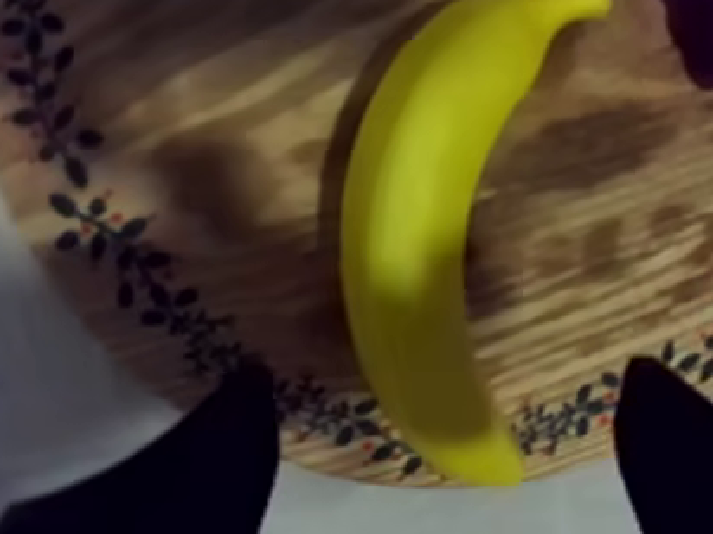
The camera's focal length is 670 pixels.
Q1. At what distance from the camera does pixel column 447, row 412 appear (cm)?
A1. 18.1 centimetres.

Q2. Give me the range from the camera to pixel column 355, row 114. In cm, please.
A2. 19.3 centimetres.

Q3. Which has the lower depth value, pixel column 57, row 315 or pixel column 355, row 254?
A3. Pixel column 355, row 254.

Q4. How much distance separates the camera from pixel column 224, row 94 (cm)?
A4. 18.5 centimetres.

